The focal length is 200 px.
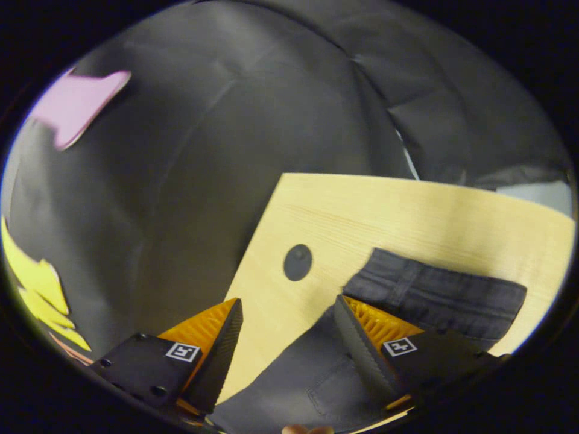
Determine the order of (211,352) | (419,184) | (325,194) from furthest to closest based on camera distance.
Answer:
(325,194) > (419,184) > (211,352)

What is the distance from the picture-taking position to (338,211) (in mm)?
240

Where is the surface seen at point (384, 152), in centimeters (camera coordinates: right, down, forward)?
(29.7, -23.1, 52.9)

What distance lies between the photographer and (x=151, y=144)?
0.697 ft

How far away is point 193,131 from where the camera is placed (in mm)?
251

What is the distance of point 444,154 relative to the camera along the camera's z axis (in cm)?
55.2

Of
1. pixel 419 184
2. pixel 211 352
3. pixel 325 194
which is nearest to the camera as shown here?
pixel 211 352

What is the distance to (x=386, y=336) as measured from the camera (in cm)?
7.5

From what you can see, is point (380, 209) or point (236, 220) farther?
point (236, 220)

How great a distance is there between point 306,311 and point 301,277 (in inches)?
2.03

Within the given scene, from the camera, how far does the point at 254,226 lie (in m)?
0.359

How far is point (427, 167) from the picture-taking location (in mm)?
635

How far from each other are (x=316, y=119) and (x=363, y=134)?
0.143m

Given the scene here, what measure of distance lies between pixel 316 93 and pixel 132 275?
0.517 meters

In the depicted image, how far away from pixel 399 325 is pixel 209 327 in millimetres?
110

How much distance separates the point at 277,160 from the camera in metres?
0.348

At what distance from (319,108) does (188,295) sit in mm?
493

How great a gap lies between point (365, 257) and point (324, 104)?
362 millimetres

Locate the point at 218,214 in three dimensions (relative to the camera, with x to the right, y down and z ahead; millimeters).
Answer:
(-118, -4, 311)

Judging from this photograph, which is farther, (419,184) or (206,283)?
(206,283)

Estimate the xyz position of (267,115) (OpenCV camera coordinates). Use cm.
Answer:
(-3.9, -21.1, 31.2)

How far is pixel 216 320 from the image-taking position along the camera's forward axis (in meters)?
0.098

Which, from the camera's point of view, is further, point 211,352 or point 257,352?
point 257,352
